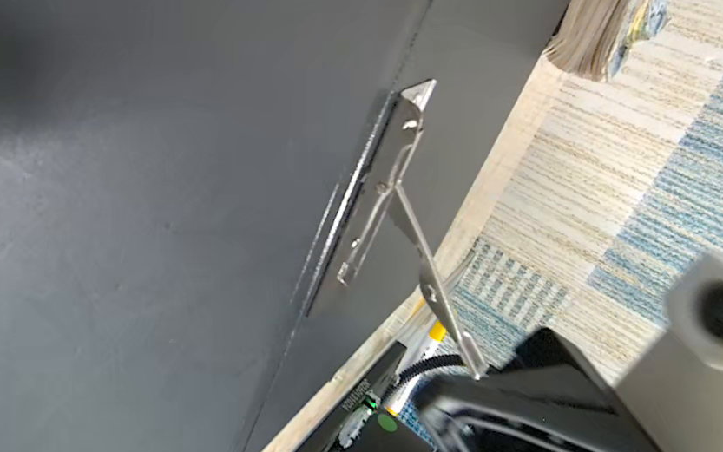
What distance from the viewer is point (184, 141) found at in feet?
0.32

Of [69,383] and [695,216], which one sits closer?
[69,383]

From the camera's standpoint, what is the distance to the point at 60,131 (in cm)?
6.9

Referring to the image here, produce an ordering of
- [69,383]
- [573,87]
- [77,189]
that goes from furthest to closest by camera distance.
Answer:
[573,87] → [69,383] → [77,189]

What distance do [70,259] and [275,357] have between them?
147 millimetres

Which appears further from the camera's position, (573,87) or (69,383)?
(573,87)

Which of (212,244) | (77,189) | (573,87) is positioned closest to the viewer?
(77,189)

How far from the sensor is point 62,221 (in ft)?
0.26

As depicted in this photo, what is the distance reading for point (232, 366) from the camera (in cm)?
18.9

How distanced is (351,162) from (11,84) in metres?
0.13

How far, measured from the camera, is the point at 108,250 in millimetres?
95

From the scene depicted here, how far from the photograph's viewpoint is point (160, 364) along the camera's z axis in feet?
0.46

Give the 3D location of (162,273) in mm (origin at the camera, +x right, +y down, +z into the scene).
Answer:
(-41, 10, 117)

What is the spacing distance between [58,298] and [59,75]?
0.04m

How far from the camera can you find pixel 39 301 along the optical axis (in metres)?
0.08

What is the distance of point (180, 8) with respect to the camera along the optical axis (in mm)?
80

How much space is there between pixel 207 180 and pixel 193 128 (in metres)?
0.02

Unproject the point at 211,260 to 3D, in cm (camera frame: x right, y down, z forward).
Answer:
(-3.5, 0.8, 13.5)

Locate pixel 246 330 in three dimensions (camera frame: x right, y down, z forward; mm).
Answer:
(-36, 30, 182)

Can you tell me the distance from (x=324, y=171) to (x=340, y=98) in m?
0.02

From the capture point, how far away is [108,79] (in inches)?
2.86

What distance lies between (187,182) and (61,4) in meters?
0.05
